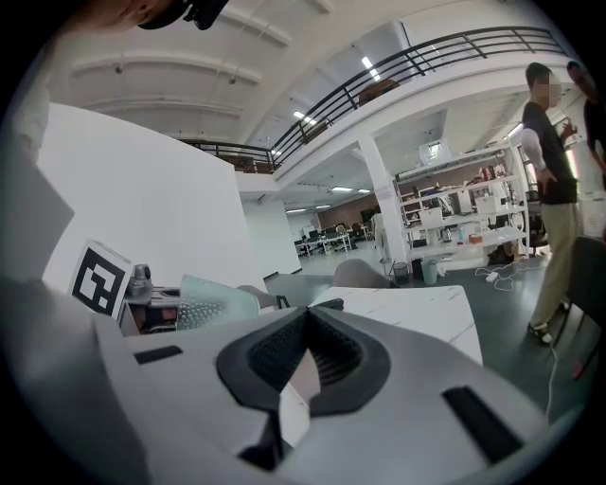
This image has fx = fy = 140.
* **nearest to cam (point (216, 181)|the cup at (213, 300)):** cup at (213, 300)
* **range the cup at (213, 300) to point (394, 117) (centimetres):** 270
* **depth of point (188, 259) (centimetres):** 95
* **point (215, 222) depth (from camera) (centimetres):** 117
* **depth at point (197, 238) (centimetres):** 103
